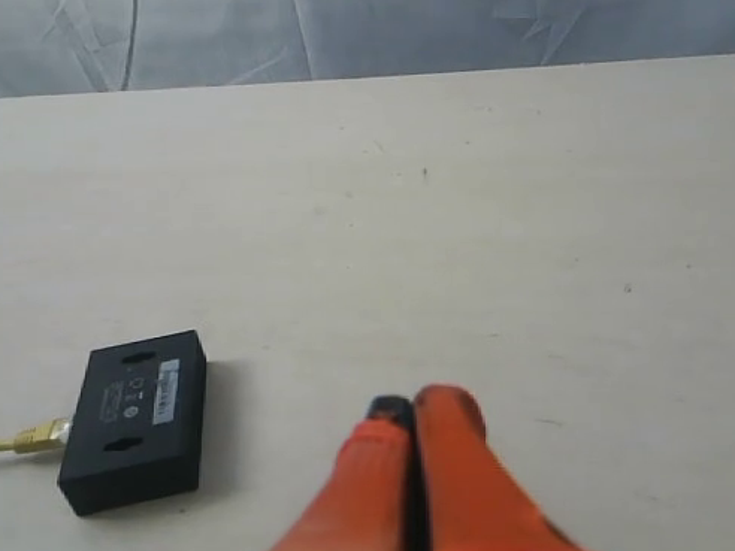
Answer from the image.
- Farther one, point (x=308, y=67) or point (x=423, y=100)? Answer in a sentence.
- Of the pair point (x=308, y=67) and point (x=423, y=100), the one farther out is point (x=308, y=67).
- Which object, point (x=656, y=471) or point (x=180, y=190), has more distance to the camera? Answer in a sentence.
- In terms of distance to the camera, between point (x=656, y=471) and point (x=180, y=190) the larger belongs to point (x=180, y=190).
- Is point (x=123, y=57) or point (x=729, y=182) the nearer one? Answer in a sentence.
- In this photo, of point (x=123, y=57) and point (x=729, y=182), the one closer to the camera is point (x=729, y=182).
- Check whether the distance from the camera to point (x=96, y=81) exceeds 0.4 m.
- Yep
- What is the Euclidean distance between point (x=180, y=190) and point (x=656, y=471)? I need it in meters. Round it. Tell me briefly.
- The distance of point (x=180, y=190) from point (x=656, y=471) is about 0.39 m.
